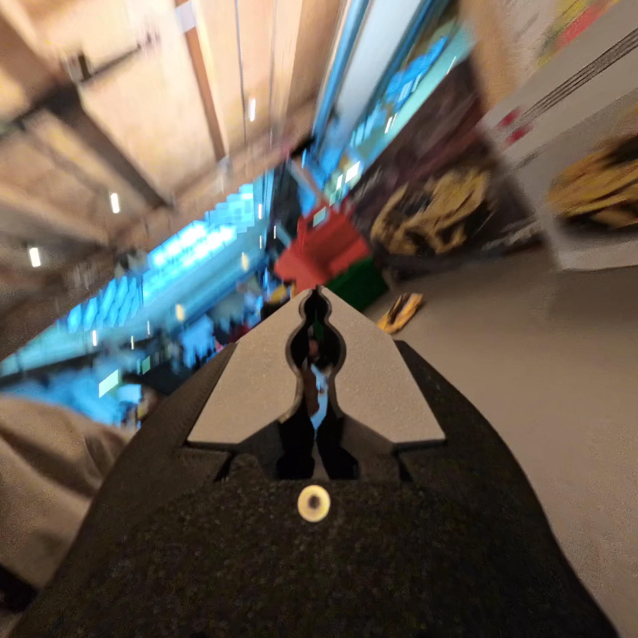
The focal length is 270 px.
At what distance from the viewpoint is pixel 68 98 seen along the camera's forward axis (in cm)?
230.5

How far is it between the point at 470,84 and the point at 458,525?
46.4 cm

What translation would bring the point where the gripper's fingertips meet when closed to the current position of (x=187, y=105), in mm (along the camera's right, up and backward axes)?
(-1698, 2738, -3299)

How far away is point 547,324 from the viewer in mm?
257

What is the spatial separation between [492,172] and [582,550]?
416 millimetres

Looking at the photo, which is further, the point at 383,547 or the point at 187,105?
the point at 187,105

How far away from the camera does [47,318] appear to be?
4361 millimetres

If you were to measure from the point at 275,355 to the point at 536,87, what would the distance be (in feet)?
1.040

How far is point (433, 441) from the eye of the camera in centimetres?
6.4

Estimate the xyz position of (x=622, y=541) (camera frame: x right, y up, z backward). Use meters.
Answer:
(0.139, -0.102, -0.123)

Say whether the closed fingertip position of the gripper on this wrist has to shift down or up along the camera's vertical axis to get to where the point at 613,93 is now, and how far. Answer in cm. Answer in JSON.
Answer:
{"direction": "up", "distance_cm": 14.8}

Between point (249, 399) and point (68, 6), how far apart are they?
11.616 ft

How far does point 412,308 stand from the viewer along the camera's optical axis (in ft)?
1.577

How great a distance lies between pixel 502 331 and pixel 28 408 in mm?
576

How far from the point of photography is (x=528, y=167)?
0.265 m

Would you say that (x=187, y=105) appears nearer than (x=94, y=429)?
No

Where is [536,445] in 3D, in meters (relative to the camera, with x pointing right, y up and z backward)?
(0.145, -0.084, -0.179)

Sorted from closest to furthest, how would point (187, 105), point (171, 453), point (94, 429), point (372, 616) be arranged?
1. point (372, 616)
2. point (171, 453)
3. point (94, 429)
4. point (187, 105)

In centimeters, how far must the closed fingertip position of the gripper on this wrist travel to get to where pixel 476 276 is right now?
39.1

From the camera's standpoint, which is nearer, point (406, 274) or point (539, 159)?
point (539, 159)

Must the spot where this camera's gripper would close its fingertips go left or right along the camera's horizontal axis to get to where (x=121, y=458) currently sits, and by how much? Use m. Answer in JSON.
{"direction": "left", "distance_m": 0.044}

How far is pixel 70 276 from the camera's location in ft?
14.385

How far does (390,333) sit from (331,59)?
4.631m

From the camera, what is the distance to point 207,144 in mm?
4331

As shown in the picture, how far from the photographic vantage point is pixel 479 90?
1.079 ft

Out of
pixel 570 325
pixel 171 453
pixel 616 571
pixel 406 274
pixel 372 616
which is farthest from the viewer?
pixel 406 274

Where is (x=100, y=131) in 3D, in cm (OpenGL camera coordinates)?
(-243.7, 208.9, -298.6)
